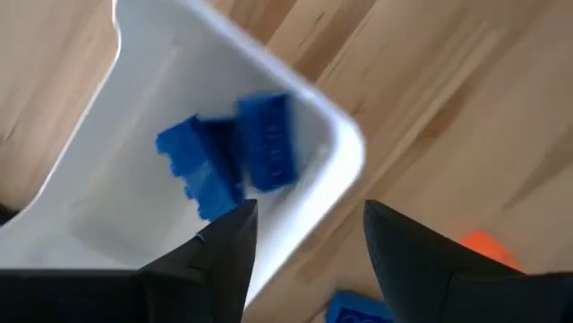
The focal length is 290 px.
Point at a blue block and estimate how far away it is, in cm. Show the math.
Position in the image: (265, 117)
Edges: (243, 144), (291, 140)
Span in pixels = sqrt((291 - 243)^2 + (144 - 140)^2) = 48 px
Real span ≈ 3.2 cm
Distance = focal length * real span / span in pixels = 290 * 3.2 / 48 = 19.3 cm
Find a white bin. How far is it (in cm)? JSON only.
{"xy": [108, 216], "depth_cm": 23.5}
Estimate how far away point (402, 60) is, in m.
0.207
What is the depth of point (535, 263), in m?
0.257
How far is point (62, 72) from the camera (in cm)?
20.4
